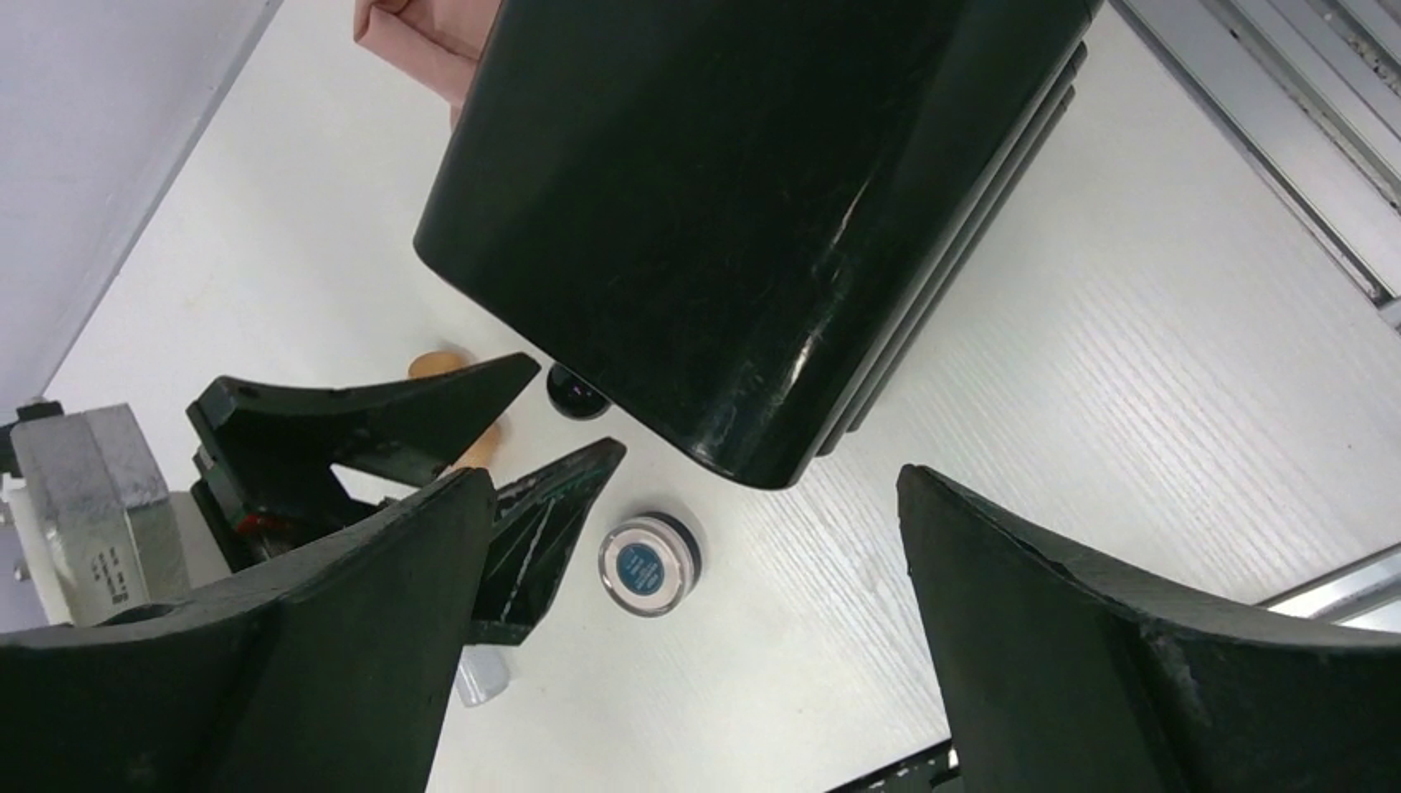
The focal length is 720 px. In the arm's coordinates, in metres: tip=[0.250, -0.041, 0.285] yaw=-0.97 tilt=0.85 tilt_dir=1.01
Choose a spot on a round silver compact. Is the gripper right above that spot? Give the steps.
Round silver compact: pixel (650, 554)
Spot straight below the gripper: (823, 410)
Offset right in the image ≈ -0.146 m
Offset up in the image ≈ -0.119 m
Image right, in the arm's axes = (cos(yaw), sin(yaw)) = (cos(-0.97), sin(-0.97)) = (0.565, -0.825)
Image up, in the arm's axes = (-sin(yaw), cos(yaw)) = (0.825, 0.565)
Move = offset right · image right + offset up · image up = -0.146 · (0.565, -0.825) + (-0.119) · (0.825, 0.565) = (-0.181, 0.053) m
New position = tip + move = (0.250, -0.041) + (-0.181, 0.053) = (0.069, 0.012) m
Length of the move = √((-0.181)² + 0.053²) = 0.189 m
Lined up (within 0.02 m)? 0.189 ≥ 0.02, so no
